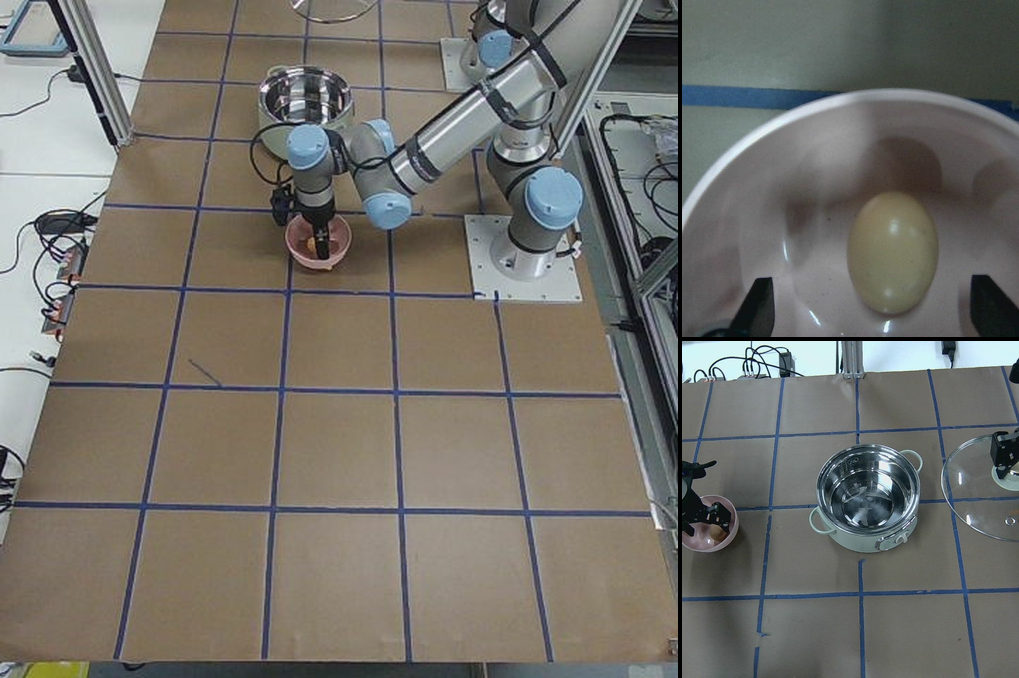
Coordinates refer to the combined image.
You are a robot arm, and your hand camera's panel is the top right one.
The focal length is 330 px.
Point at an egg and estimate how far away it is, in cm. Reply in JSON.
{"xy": [892, 251], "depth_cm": 14.5}
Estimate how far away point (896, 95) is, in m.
0.103
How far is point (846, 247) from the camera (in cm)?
17.6
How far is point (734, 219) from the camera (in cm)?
13.8
